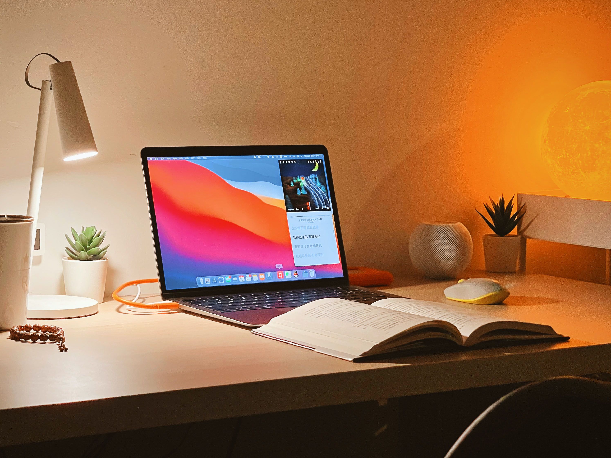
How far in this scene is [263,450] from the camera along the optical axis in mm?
1407

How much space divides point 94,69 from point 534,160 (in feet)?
3.59

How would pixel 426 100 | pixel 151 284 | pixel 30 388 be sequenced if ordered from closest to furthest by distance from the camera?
1. pixel 30 388
2. pixel 151 284
3. pixel 426 100

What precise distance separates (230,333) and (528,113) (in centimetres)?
110

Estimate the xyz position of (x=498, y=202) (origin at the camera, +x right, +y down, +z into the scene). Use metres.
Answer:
(0.48, -0.07, 1.71)

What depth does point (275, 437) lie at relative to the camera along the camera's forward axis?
1416 mm

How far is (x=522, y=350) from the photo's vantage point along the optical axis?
2.92 feet

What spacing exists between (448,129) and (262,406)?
1.07m

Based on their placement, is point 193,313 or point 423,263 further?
point 423,263

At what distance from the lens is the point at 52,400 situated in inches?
25.8

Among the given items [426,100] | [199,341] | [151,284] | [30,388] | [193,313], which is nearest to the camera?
[30,388]

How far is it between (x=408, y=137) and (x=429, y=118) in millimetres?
75

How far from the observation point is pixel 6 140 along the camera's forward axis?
1187 mm

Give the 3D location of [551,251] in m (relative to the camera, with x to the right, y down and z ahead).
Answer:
(0.63, 0.06, 1.78)

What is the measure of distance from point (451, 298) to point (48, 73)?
82cm

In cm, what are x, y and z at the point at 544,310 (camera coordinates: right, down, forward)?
(40, 14, 116)

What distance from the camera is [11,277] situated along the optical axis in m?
0.97

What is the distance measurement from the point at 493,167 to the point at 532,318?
690 mm

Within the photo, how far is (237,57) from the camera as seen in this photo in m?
1.39

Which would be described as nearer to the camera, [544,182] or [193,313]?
[193,313]

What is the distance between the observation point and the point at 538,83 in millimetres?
1744

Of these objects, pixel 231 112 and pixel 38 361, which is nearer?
pixel 38 361

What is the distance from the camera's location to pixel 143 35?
1.29 meters
